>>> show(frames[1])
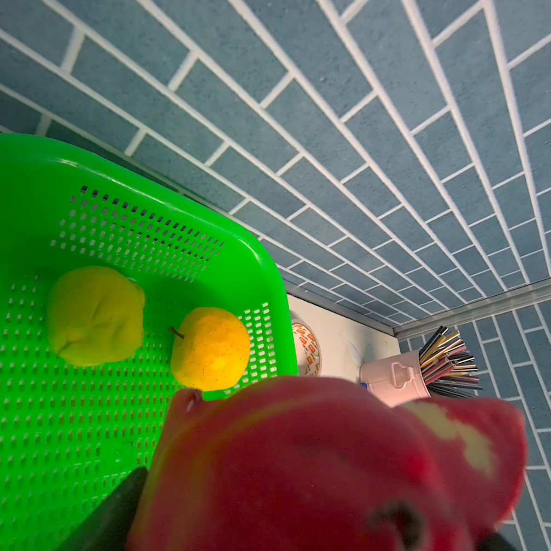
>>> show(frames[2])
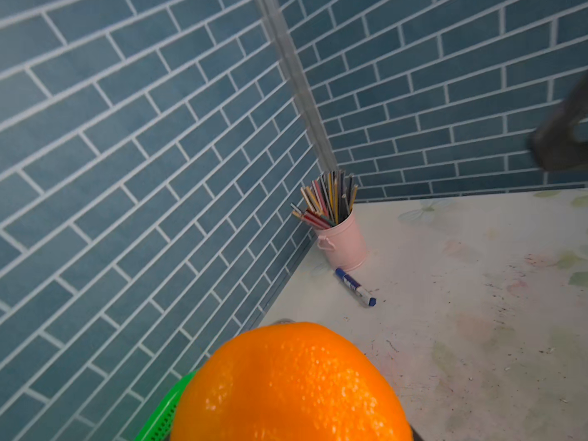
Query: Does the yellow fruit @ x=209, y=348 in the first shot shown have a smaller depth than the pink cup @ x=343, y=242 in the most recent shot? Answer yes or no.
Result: yes
